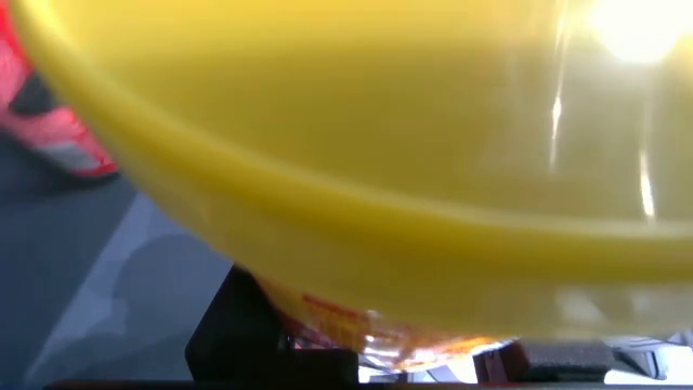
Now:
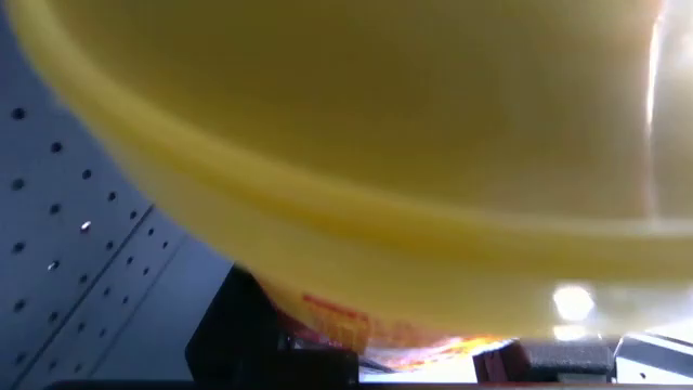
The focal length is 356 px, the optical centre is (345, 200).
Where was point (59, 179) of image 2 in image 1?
out of view
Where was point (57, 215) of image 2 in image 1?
out of view
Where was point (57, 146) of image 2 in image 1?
out of view
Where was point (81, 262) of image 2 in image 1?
out of view
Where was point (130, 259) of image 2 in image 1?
out of view
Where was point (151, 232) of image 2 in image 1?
out of view
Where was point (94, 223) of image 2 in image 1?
out of view
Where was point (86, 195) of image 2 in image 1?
out of view
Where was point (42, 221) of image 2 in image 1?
out of view
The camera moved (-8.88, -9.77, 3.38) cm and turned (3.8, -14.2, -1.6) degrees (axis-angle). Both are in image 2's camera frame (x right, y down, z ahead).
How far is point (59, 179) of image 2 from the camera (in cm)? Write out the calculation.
Match in image 1: out of view, so can't triangulate
Estimated depth ≈ 18.6 cm
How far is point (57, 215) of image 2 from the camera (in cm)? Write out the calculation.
Match in image 1: out of view, so can't triangulate
Estimated depth ≈ 19.0 cm
